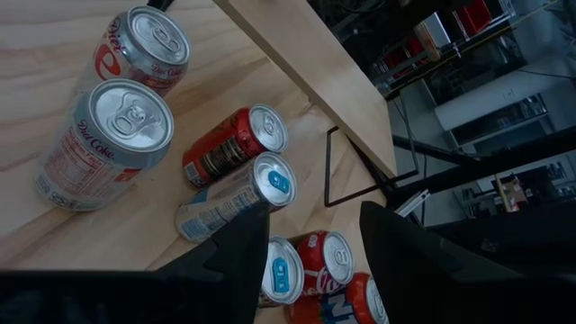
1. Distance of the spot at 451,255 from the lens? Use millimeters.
65
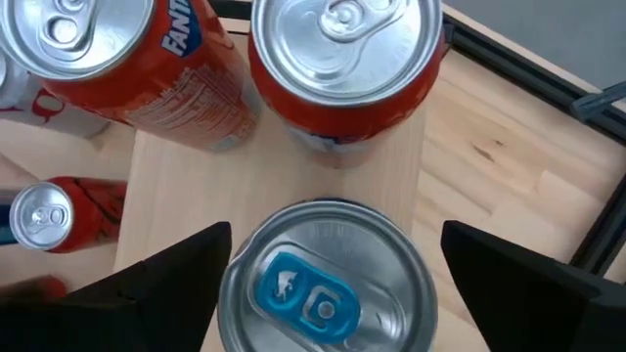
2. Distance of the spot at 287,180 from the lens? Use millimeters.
211
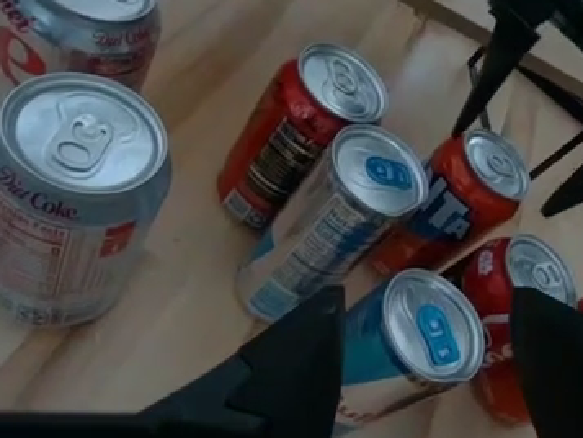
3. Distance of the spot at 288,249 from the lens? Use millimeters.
277
